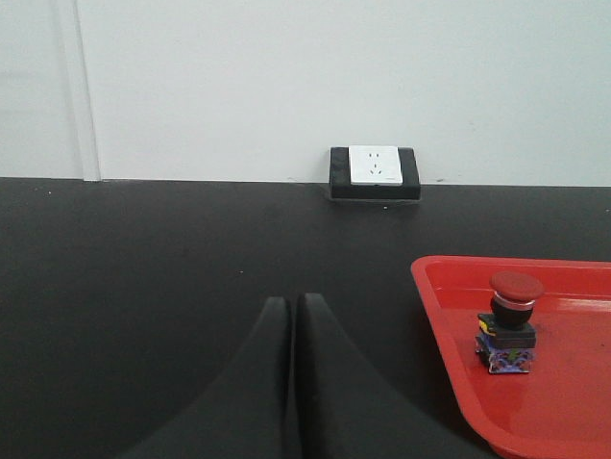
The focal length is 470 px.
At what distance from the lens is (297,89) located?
81.7 cm

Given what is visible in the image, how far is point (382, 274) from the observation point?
552 millimetres

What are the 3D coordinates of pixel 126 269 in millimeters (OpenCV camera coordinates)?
(-208, 47, 554)

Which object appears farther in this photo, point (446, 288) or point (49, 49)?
point (49, 49)

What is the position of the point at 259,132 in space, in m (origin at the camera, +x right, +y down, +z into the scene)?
(-0.081, -0.174, 0.847)

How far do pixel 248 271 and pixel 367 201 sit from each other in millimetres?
306

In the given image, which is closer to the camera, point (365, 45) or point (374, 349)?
point (374, 349)

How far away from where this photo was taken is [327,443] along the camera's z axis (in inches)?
2.65

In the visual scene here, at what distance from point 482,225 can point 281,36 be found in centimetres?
44.0

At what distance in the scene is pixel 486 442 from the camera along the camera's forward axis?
32.3 cm

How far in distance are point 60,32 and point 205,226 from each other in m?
0.43

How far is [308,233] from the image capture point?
662 mm

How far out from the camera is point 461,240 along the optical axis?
65.3 centimetres

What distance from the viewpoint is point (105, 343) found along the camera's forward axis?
427mm

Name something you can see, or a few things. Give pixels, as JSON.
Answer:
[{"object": "red tray", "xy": [449, 318]}]

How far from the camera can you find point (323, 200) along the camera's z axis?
0.79 m

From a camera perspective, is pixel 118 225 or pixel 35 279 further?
pixel 118 225

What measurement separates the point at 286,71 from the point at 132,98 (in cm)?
27.5
